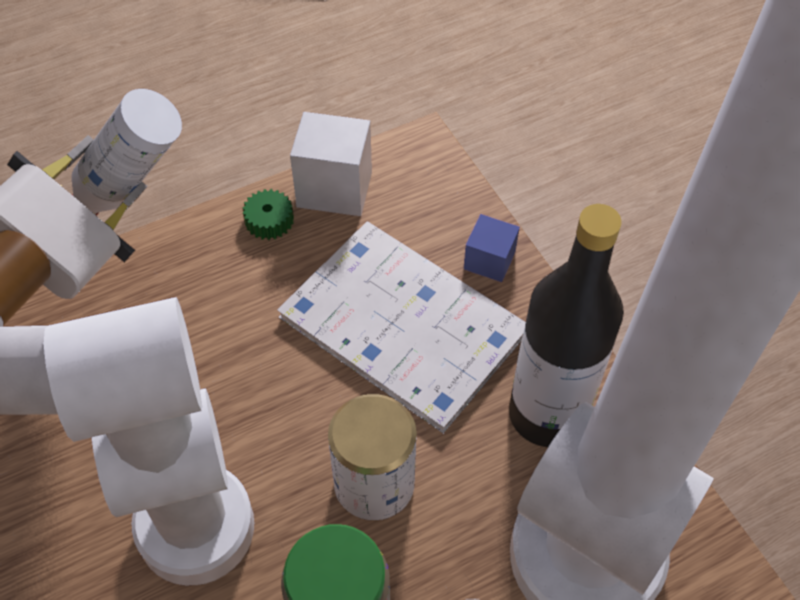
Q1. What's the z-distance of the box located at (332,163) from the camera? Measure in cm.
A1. 104.2 centimeters

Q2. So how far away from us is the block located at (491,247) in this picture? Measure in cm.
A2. 103.3 centimeters

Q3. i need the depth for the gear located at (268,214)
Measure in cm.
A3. 108.2 centimeters

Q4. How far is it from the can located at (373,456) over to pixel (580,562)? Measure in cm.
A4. 18.6 centimeters

